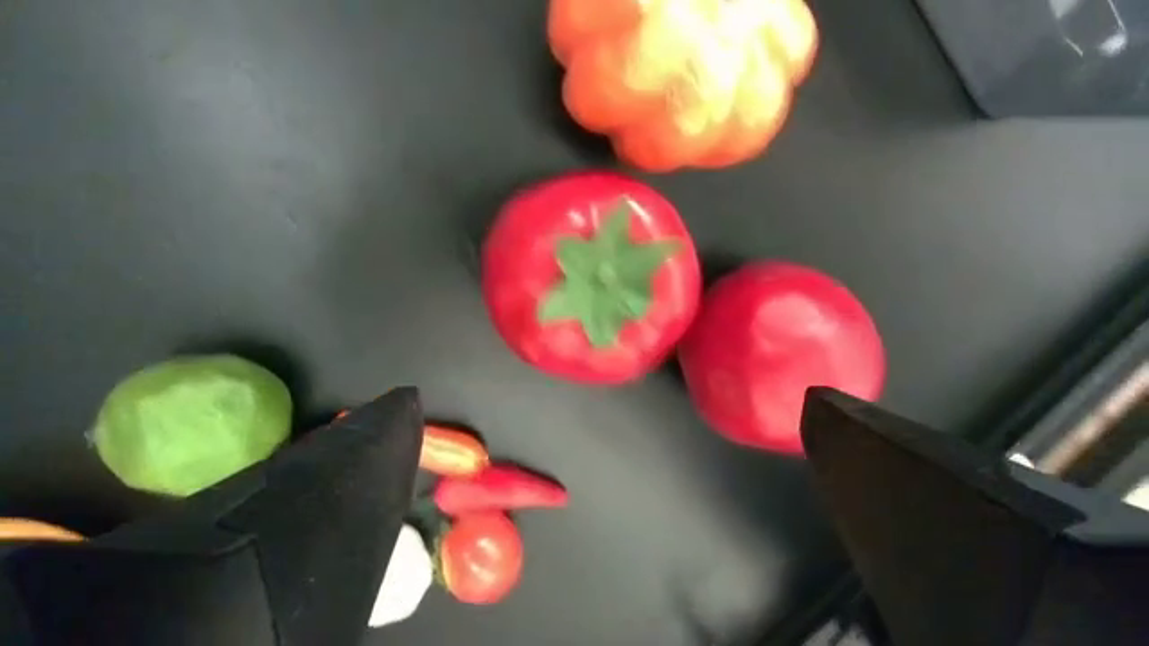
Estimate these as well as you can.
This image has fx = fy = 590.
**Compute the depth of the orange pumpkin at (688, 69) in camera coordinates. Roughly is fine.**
16 cm

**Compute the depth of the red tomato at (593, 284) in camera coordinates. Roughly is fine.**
17 cm

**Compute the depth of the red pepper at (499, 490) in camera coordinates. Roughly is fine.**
23 cm

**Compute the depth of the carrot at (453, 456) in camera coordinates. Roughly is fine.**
23 cm

